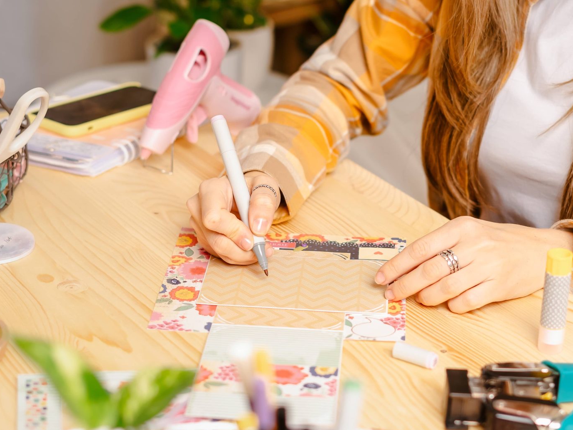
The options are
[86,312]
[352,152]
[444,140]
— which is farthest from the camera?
[352,152]

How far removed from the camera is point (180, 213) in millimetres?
1058

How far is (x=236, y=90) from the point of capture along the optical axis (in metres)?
1.27

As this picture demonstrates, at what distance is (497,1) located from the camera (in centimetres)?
114

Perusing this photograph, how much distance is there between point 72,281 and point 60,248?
7 centimetres

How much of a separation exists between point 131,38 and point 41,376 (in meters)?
2.28

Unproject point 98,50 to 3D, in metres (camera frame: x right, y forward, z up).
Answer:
(-0.56, 2.85, 0.49)

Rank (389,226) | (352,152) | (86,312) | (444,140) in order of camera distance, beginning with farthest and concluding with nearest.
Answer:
(352,152)
(444,140)
(389,226)
(86,312)

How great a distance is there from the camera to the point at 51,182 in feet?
3.71

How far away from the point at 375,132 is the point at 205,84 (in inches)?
10.7

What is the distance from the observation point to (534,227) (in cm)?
111

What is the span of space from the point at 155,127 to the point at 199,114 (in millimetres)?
96

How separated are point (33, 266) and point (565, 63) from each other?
66 centimetres

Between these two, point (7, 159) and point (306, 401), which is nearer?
point (306, 401)

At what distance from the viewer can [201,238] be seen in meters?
0.97

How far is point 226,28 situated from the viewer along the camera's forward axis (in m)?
2.45

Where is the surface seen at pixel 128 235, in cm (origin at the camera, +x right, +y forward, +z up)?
(-17, 101, -2)

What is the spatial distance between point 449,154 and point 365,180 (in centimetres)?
13

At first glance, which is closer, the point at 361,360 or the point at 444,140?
the point at 361,360

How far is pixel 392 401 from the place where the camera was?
74 centimetres

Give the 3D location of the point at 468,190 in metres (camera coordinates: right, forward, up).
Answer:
(0.24, 1.24, 0.03)

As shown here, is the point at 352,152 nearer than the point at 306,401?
No

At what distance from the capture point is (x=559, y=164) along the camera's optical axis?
3.66 feet
